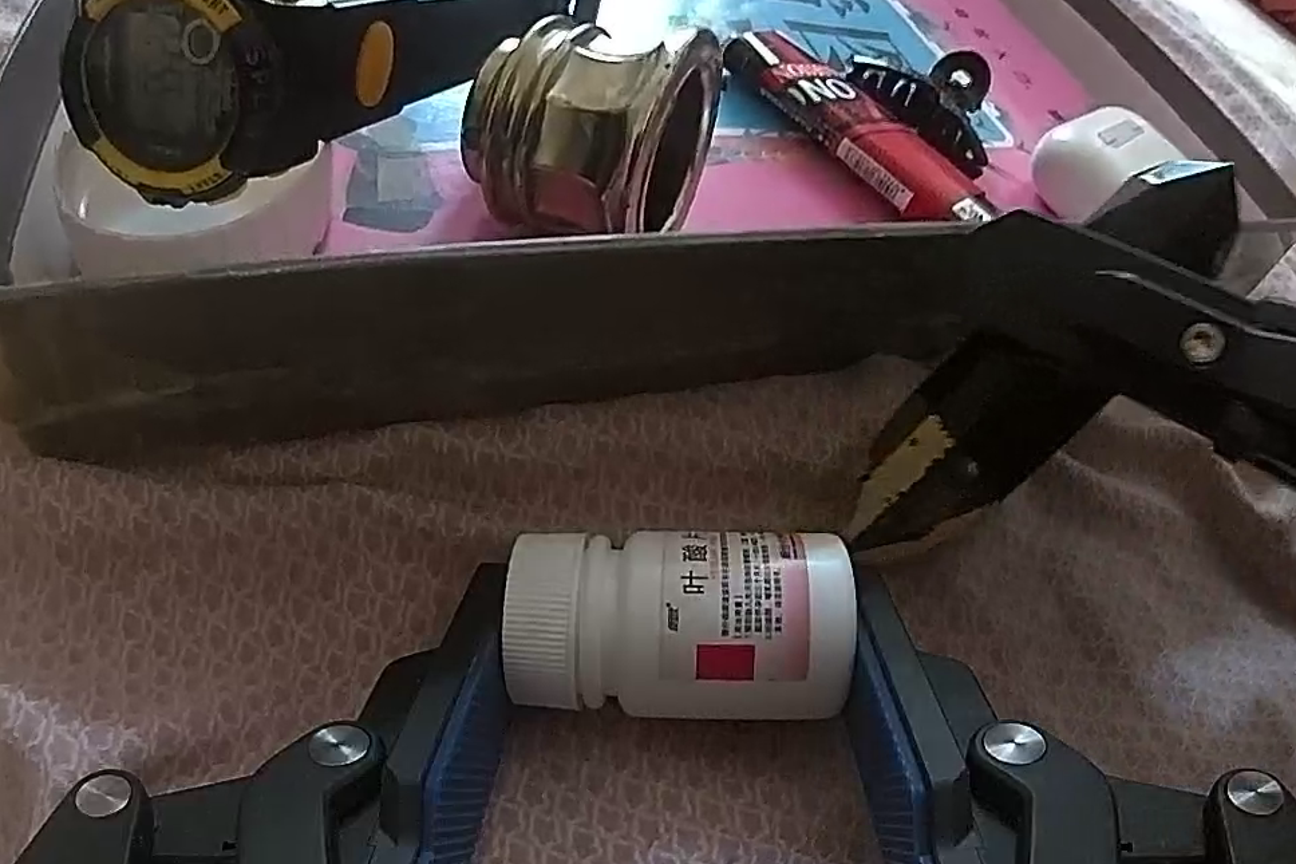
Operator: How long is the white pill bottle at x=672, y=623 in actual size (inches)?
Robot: 1.8 inches
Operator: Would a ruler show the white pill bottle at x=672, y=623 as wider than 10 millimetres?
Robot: yes
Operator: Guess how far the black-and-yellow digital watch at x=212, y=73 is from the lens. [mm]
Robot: 99 millimetres
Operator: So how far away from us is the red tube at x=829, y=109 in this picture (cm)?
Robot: 17.5 centimetres
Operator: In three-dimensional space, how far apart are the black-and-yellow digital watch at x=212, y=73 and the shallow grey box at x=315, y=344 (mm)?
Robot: 44 millimetres
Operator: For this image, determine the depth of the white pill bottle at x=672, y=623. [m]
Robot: 0.101 metres
